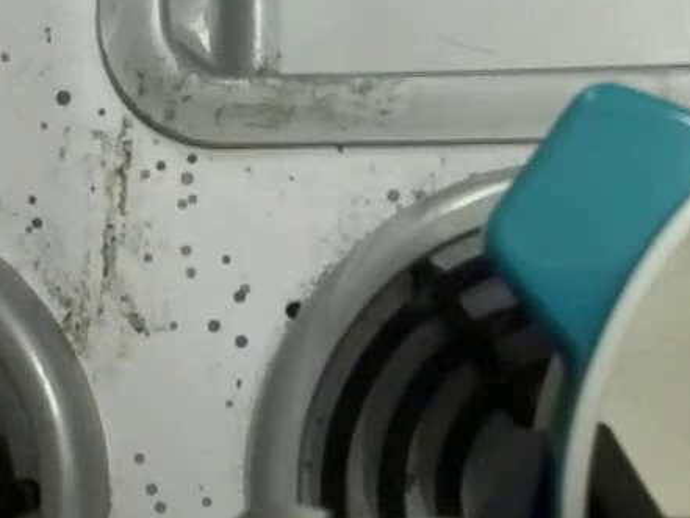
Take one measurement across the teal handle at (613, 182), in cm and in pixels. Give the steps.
Physical size ~ 3.4 cm
Edges: (527, 304), (670, 103)
Size in pixels = sqrt((670 - 527)**2 + (304 - 103)**2) = 247 px
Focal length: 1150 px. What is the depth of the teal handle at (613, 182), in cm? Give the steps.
Depth = focal length * physical size / size in pixels = 1150 * 3.4 / 247 = 15.8 cm
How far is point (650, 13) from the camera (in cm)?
32.8
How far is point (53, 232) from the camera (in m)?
0.278
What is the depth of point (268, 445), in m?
0.261
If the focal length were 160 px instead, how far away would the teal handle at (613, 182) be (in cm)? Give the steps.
Depth = focal length * physical size / size in pixels = 160 * 3.4 / 247 = 2.2 cm
